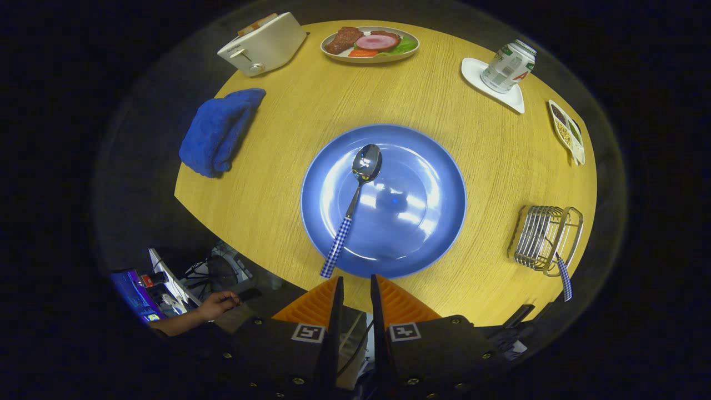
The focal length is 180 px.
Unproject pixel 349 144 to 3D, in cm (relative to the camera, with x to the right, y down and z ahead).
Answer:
(-1.5, -9.2, 21.7)

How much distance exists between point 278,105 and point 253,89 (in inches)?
3.33

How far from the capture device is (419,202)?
0.22 m

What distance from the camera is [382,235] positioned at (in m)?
0.23

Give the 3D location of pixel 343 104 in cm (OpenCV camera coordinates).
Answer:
(-2.6, -17.9, 23.3)

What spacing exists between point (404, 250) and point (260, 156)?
268 mm

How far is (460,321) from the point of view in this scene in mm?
63

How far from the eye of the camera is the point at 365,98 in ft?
0.75

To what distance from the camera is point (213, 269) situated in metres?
1.01

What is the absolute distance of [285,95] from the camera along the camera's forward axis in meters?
0.24

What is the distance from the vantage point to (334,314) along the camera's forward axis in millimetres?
88

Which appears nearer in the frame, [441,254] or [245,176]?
[441,254]

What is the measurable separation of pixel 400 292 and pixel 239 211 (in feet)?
0.92

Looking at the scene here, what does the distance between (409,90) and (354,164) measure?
16.9 centimetres

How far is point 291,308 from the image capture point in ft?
0.29

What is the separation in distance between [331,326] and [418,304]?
0.180 feet

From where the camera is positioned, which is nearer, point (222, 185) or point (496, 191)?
point (496, 191)

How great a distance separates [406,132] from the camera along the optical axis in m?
0.20

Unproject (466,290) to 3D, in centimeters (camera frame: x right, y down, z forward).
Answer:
(16.6, 15.0, 22.2)
